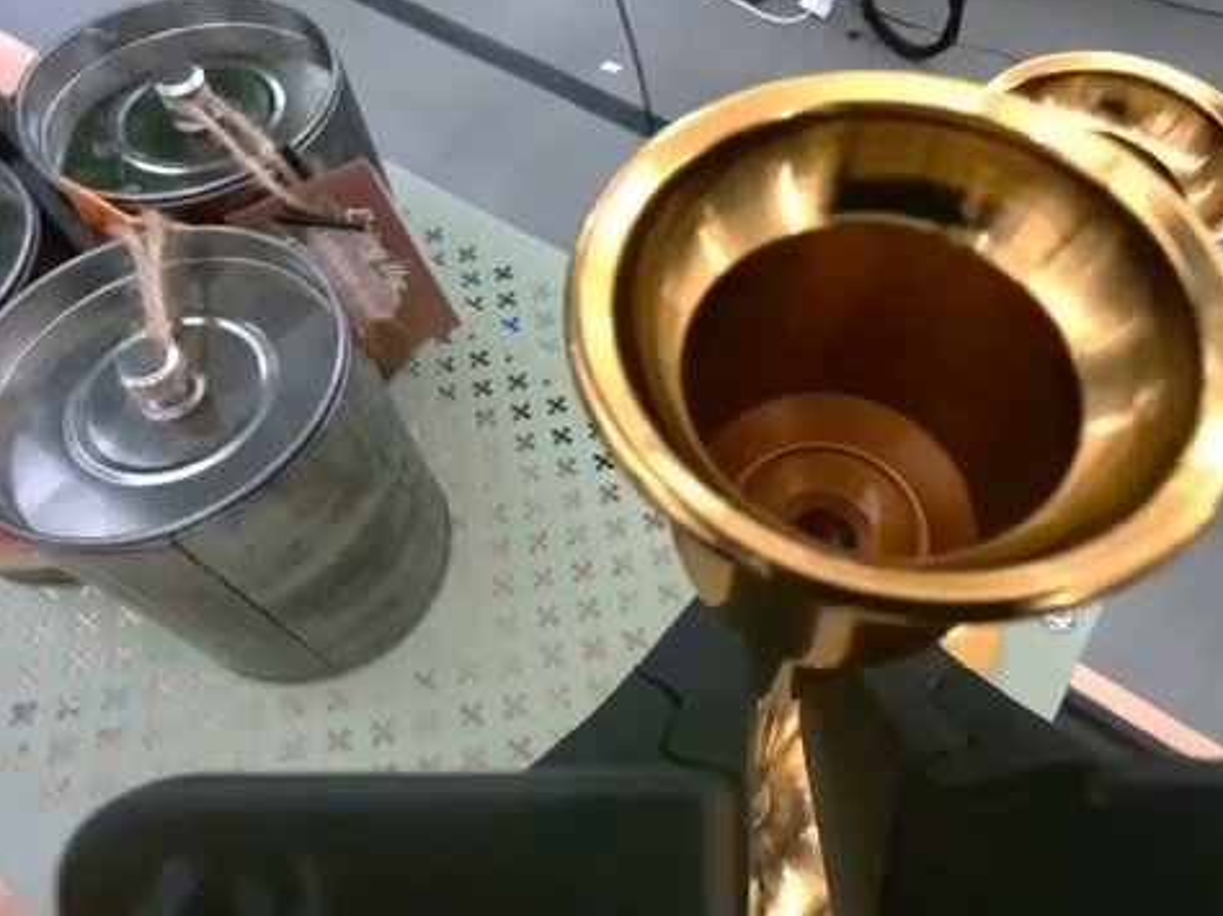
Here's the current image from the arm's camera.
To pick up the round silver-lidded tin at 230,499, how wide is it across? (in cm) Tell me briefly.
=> For the round silver-lidded tin at 230,499, the width is 7 centimetres.
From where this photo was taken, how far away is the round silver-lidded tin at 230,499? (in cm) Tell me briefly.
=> The round silver-lidded tin at 230,499 appears at a camera distance of 15 centimetres.
